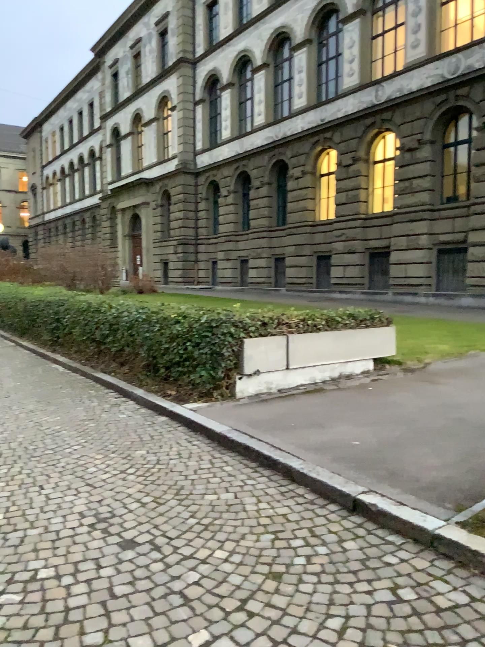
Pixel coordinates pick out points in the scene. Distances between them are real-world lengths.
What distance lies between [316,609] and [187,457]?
224cm

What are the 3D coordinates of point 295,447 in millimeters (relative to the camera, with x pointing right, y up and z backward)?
(442, -1071, -4371)

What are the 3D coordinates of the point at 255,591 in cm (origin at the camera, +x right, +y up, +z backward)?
(7, -133, -259)

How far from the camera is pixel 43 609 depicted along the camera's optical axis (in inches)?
96.5

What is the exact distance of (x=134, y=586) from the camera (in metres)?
2.63

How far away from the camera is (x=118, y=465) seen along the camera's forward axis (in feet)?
14.1

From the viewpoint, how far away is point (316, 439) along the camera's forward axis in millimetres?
4578

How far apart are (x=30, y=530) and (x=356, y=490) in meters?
2.06

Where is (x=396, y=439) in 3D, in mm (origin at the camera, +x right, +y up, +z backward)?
(1302, -1035, -4484)

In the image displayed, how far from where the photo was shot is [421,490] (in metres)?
3.50

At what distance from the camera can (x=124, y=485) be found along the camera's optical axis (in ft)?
12.8

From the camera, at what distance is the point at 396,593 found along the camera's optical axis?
2.56 metres

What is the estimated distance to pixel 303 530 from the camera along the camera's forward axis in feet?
10.5

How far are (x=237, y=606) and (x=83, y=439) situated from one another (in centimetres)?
286

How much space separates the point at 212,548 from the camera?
9.82 ft
